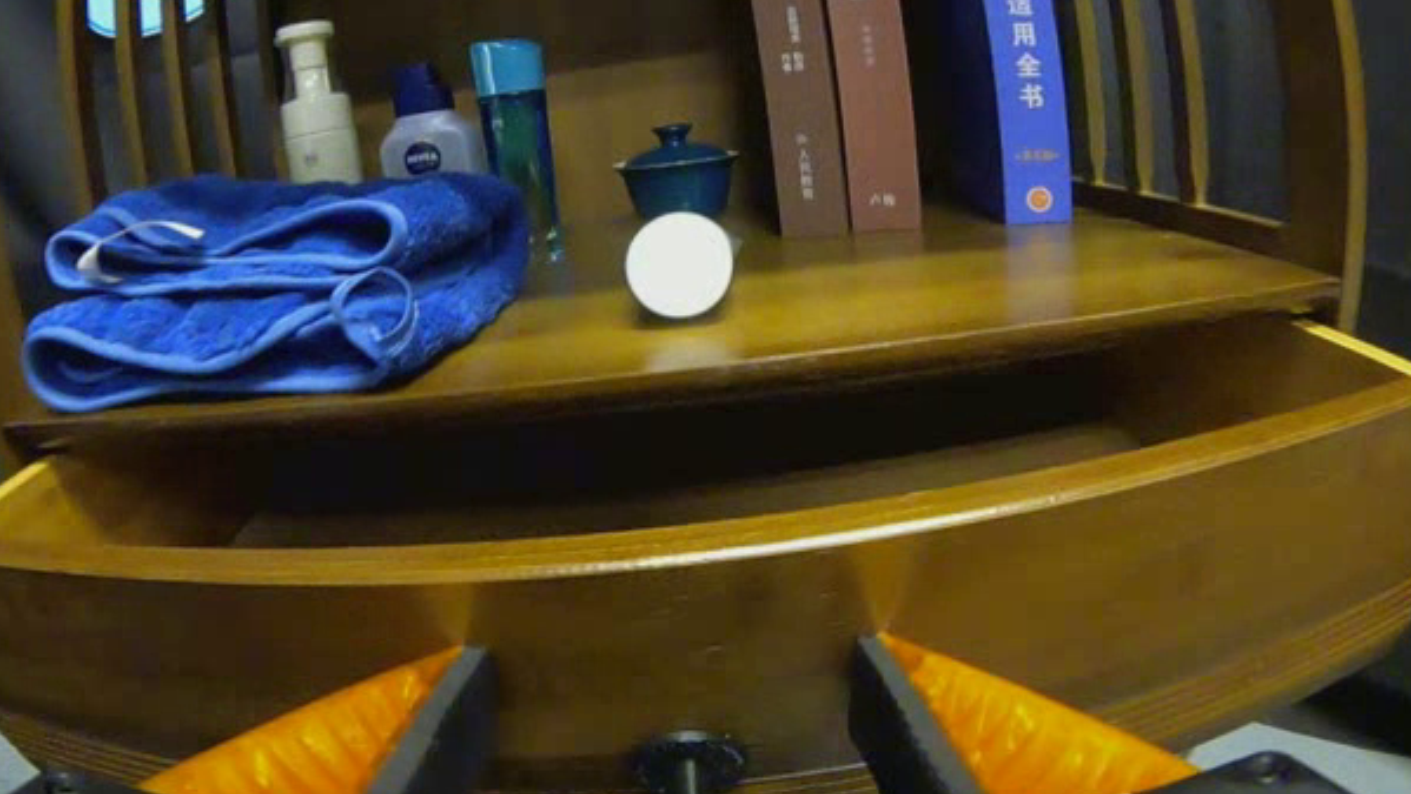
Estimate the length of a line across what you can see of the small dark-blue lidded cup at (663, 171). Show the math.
True span ≈ 6.7 cm
Edge pixels: (618, 173), (733, 169)
Span in the image = √((733 - 618)² + (173 - 169)²) = 115 px
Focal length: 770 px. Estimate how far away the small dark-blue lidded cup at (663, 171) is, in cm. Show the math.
Distance = focal length × true span / span in the image = 770 × 6.7 / 115 = 44.9 cm
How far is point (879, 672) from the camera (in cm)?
12.0
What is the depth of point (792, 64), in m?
0.368
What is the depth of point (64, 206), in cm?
78.8
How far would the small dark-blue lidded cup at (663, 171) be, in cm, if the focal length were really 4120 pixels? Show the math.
Distance = focal length × true span / span in the image = 4120 × 6.7 / 115 = 240.0 cm
